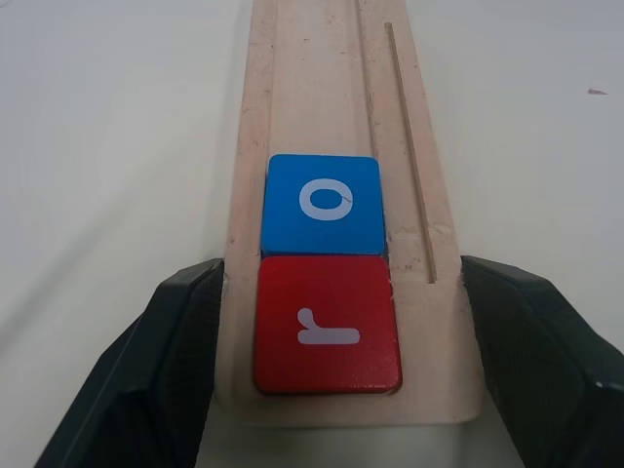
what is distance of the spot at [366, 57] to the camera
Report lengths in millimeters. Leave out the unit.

124

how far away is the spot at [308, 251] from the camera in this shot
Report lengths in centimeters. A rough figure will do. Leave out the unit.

9

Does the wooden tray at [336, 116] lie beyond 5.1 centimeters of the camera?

yes

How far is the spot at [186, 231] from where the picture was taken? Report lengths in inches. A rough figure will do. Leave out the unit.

4

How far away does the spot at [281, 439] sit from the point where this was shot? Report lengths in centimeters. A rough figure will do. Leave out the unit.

8

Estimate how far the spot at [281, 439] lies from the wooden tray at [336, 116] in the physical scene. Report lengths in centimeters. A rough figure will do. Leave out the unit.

9

